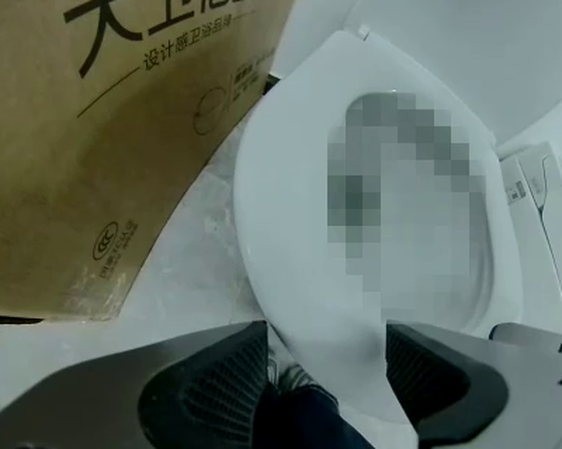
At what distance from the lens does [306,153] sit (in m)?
0.140

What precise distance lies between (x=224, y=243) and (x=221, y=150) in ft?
0.885

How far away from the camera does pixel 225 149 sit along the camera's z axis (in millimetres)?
599

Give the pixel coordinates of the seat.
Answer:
(295, 180)

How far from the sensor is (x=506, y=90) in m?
0.178

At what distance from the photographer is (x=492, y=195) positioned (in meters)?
0.202

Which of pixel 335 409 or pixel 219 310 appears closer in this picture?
pixel 335 409

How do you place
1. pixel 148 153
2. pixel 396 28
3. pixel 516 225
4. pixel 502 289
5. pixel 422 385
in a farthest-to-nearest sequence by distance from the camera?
pixel 516 225 > pixel 148 153 > pixel 396 28 > pixel 502 289 > pixel 422 385

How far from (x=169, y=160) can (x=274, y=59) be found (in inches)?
19.96

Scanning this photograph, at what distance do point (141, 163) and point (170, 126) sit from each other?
7.7 cm

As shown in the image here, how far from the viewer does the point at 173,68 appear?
0.795 ft

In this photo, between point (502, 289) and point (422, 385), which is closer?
point (422, 385)

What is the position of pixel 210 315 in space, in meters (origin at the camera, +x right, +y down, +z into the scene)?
(-0.155, 0.192, 0.440)

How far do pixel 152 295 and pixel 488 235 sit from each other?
59.1 centimetres

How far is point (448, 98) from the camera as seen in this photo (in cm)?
22.8

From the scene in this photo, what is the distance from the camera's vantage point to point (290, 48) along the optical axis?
21.51 inches

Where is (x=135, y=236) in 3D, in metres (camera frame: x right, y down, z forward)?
(-0.265, 0.023, 0.365)

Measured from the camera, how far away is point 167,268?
1.473 ft
